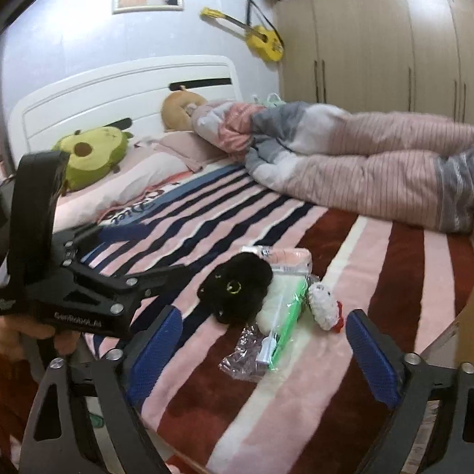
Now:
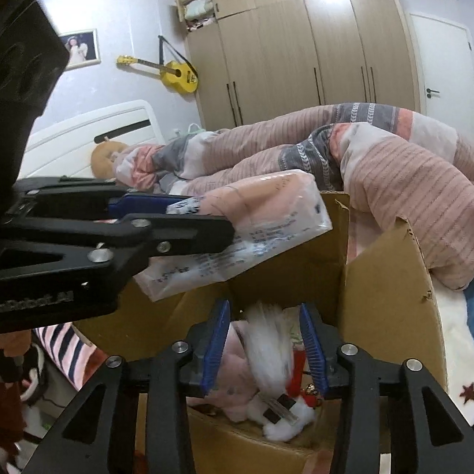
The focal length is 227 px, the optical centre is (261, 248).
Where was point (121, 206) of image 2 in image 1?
moved
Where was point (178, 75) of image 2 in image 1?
[265, 40]
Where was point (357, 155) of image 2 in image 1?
out of view
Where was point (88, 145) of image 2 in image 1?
[161, 91]
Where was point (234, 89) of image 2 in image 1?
[322, 69]
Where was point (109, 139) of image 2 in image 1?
[186, 88]
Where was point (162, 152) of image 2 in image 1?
[266, 114]
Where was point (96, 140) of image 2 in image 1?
[171, 87]
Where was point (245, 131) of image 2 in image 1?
[386, 121]
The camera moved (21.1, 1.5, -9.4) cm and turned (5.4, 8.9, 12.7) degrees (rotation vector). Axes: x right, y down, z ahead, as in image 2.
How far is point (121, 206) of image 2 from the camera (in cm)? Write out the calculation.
Match in image 1: it moved, so can't triangulate
Depth ≈ 10.1 cm
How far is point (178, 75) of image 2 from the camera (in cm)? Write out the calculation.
Match in image 1: (265, 40)
Lens distortion: too large to triangulate
Depth ≈ 157.5 cm
